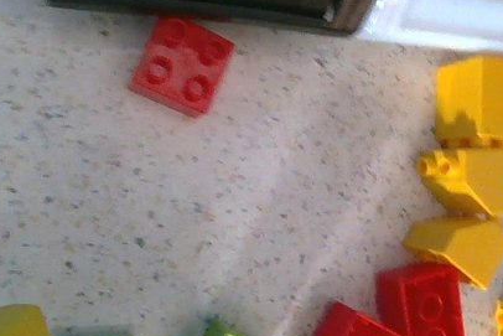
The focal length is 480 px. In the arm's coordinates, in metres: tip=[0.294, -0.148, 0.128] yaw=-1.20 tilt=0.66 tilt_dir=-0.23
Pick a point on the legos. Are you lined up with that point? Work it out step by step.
Legos: pixel (424, 314)
Spot straight below the gripper: (172, 251)
Gap right in the picture: about 0.111 m
Gap up in the picture: about -0.031 m
Picture right, in the arm's axes = (cos(yaw), sin(yaw)) = (cos(-1.20), sin(-1.20)) = (0.362, -0.932)
Picture up, in the arm's axes = (-sin(yaw), cos(yaw)) = (0.932, 0.362)
Move = gap right * picture right + gap up * picture up = 0.111 * (0.362, -0.932) + (-0.031) * (0.932, 0.362) = (0.011, -0.115) m
Target = tip + move = (0.294, -0.148) + (0.011, -0.115) = (0.305, -0.263) m
Distance to move = sqrt(0.011^2 + (-0.115)^2) = 0.116 m
Lined up (within 0.02 m)? 0.116 >= 0.02, so no
